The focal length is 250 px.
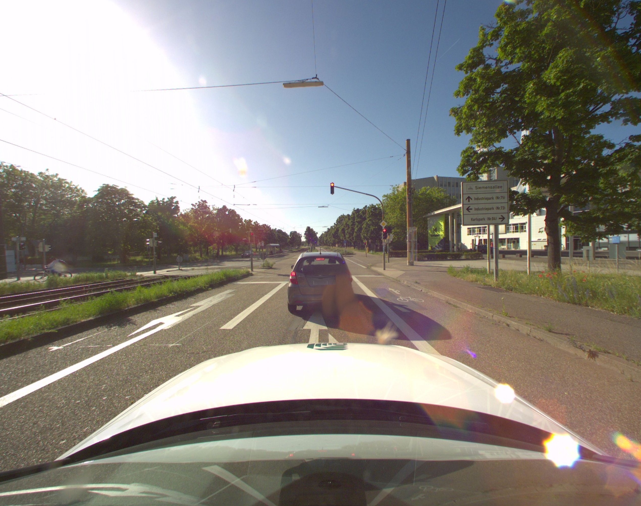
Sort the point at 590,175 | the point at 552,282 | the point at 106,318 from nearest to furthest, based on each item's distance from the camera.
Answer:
the point at 106,318 → the point at 552,282 → the point at 590,175

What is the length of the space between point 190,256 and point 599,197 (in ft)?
216

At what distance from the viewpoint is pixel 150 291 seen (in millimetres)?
7899

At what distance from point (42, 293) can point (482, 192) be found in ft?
61.7

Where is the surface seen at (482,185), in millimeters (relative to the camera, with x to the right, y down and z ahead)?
(6622, -2711, 9925)

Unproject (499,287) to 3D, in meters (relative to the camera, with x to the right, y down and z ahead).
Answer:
(6.74, 1.30, 9.14)

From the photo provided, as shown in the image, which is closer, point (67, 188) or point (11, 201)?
point (11, 201)

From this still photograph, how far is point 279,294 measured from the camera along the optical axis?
8.86 metres

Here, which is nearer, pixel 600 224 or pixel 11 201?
pixel 600 224

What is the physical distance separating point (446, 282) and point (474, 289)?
189 cm

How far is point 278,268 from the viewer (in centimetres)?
2157

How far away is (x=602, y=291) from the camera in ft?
20.4

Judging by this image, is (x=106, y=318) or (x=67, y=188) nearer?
(x=106, y=318)

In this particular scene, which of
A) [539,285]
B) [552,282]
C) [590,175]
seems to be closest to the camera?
[552,282]

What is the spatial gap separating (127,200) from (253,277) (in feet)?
126

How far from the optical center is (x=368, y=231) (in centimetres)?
5182

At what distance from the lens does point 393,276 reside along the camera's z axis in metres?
14.4

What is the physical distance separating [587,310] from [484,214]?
17.3 ft

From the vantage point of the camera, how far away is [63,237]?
4117 centimetres

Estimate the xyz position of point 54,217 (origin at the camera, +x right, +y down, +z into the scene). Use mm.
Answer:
(-45547, -6126, 42888)

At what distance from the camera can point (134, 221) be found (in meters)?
38.8

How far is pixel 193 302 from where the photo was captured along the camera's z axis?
7738mm

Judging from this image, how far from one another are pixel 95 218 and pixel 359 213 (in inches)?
2420
